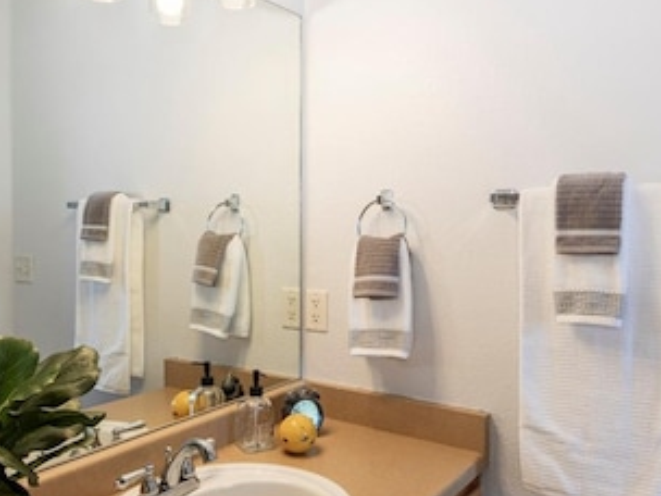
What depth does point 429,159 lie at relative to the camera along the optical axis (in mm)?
1525

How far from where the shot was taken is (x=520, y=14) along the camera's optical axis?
1386 millimetres

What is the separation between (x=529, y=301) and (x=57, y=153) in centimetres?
105

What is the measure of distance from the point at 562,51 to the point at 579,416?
0.81 m

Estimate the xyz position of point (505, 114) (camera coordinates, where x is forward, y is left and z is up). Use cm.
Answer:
(141, -43, 33)

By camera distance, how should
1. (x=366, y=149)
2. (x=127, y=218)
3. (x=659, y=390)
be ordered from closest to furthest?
(x=659, y=390) < (x=127, y=218) < (x=366, y=149)

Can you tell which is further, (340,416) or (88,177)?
(340,416)

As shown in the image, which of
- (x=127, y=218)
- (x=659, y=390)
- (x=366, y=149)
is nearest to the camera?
(x=659, y=390)

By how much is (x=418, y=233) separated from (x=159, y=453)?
813mm

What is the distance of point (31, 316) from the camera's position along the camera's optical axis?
3.81 feet

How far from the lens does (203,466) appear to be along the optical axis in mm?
1333

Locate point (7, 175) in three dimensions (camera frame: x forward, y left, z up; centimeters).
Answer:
(113, 62, 14)

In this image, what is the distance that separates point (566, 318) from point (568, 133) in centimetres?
43

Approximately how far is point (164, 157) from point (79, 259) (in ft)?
1.19

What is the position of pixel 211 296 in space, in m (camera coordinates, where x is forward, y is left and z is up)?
(1.62, 0.32, -0.13)

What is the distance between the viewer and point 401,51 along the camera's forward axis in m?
1.56

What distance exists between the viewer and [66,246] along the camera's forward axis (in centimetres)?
123

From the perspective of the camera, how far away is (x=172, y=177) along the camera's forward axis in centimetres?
150

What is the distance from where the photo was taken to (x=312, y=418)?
4.86 ft

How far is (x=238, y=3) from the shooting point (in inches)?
58.8

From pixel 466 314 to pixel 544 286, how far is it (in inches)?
10.0

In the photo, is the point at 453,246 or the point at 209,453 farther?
the point at 453,246

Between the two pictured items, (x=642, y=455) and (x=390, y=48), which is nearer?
(x=642, y=455)
